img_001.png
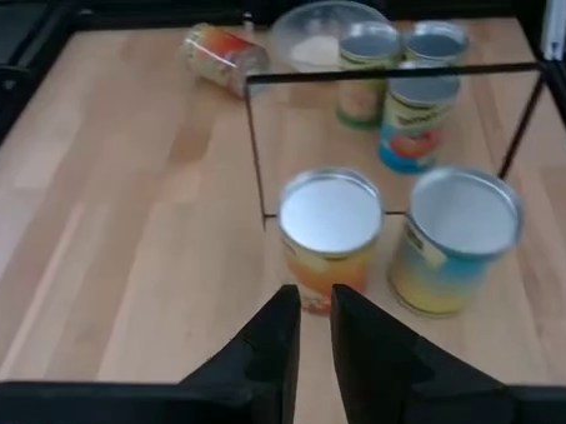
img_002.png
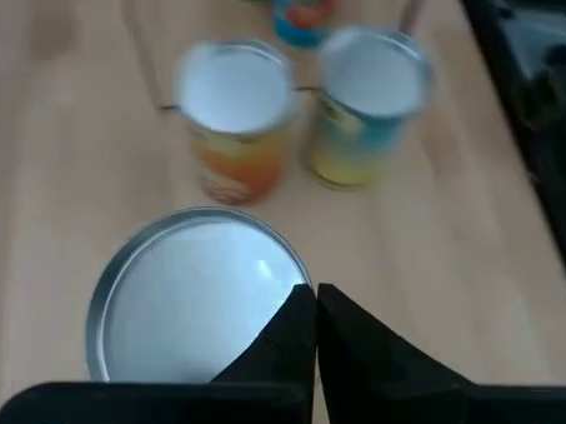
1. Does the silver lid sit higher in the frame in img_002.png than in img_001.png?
yes
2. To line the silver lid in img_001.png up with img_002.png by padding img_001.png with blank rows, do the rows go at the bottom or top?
bottom
